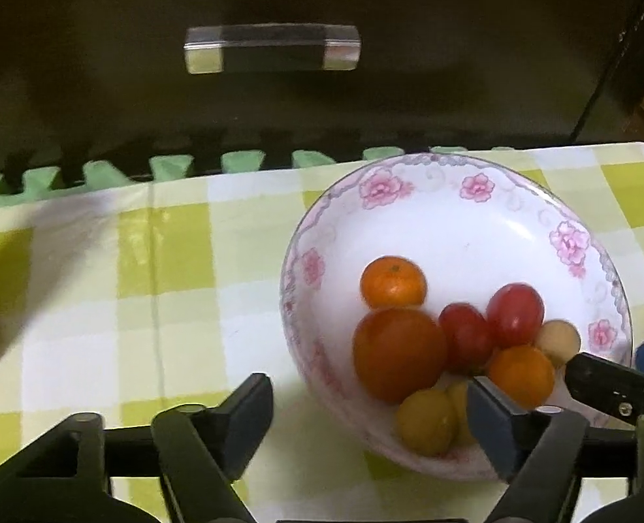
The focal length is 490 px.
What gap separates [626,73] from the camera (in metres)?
0.277

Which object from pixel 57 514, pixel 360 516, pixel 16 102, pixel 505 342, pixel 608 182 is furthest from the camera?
pixel 608 182

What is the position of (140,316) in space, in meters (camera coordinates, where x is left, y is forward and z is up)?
(0.095, 0.241, -0.028)

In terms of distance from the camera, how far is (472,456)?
7.68 inches

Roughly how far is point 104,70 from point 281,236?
0.465ft

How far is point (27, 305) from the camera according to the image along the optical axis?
0.236 m

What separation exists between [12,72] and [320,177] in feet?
0.667

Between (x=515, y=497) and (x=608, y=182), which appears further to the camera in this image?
(x=608, y=182)

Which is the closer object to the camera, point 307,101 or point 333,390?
point 333,390

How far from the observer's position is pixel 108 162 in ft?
0.965

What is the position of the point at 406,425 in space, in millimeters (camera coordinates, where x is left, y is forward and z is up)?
(-33, 187, -66)

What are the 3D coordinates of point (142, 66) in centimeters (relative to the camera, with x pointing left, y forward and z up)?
(10.2, 24.6, 10.8)

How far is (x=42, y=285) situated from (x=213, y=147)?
13.6 cm

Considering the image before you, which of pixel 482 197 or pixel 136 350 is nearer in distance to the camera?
pixel 136 350

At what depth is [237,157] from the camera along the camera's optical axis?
0.997 ft

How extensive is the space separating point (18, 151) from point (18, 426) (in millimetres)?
176

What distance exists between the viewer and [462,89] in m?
0.287

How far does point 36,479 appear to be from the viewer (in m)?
0.068

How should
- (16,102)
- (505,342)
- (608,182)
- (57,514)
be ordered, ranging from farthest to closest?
1. (608,182)
2. (16,102)
3. (505,342)
4. (57,514)

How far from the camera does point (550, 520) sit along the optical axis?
0.189ft

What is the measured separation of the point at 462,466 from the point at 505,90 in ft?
0.764

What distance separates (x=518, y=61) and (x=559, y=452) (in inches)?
10.41

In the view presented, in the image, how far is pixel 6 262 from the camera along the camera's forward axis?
24.8 cm
